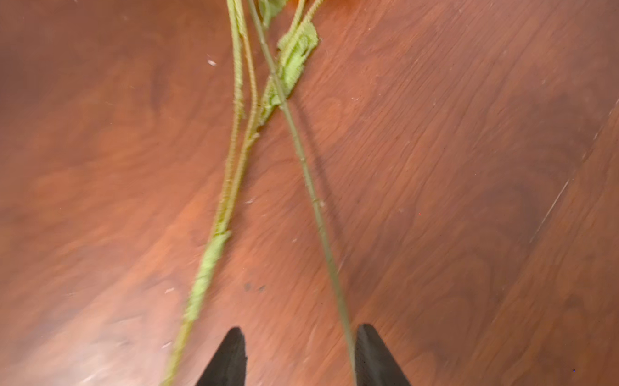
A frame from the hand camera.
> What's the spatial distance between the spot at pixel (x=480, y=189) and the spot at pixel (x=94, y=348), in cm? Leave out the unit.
24.6
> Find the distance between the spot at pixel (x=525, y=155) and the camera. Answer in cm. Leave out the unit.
22.0
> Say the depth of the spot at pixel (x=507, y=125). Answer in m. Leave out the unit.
0.221
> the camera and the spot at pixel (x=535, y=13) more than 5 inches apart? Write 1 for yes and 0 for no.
1
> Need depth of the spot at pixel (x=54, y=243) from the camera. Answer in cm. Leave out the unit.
17.1
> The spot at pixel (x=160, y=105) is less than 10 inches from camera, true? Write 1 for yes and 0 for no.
1
